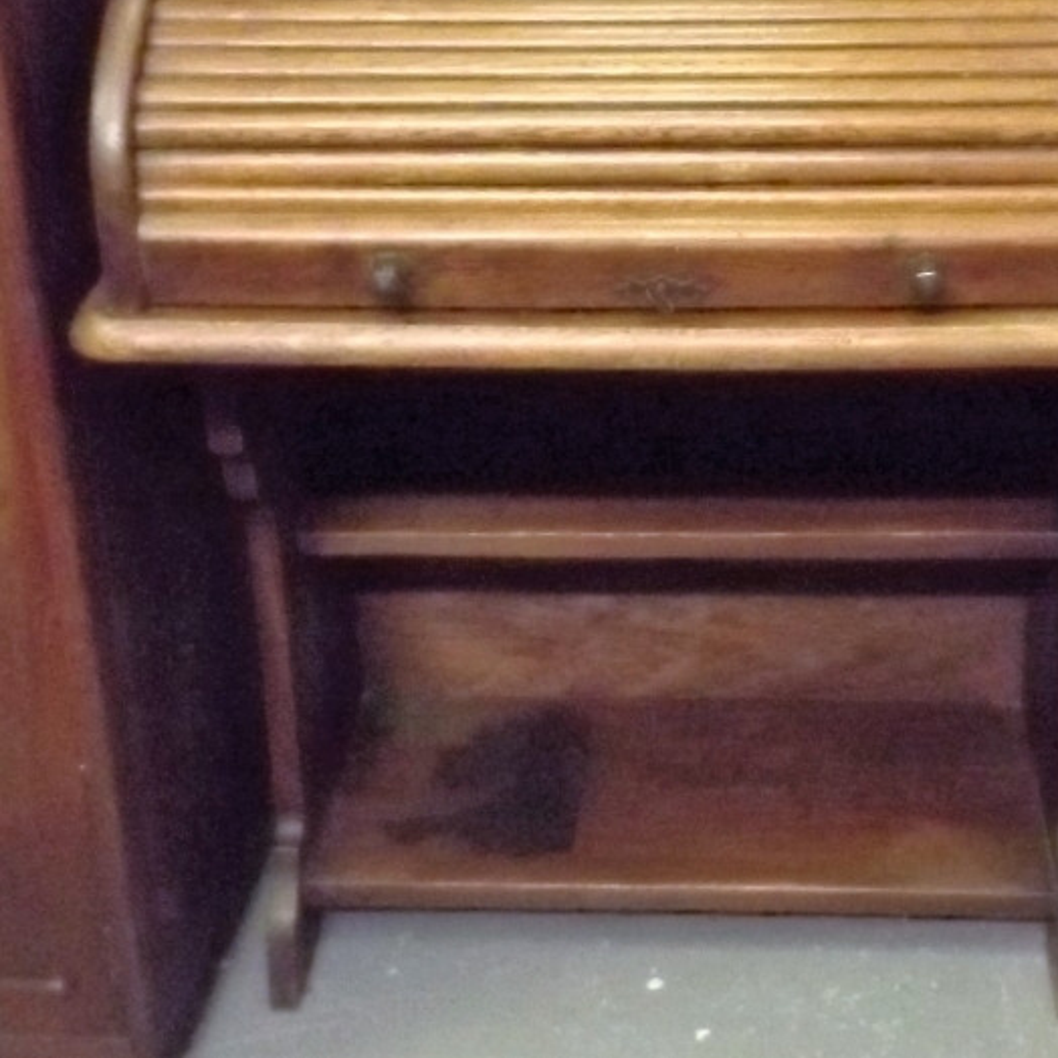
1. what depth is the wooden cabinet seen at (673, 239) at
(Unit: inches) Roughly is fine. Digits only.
77
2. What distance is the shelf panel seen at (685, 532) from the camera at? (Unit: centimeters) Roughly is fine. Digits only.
229
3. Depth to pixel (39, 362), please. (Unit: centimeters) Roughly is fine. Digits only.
200
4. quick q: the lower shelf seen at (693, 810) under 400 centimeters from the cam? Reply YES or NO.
YES
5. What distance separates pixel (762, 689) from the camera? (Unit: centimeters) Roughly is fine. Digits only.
259
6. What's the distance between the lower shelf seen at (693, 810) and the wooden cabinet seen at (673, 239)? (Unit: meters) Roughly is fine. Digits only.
0.68
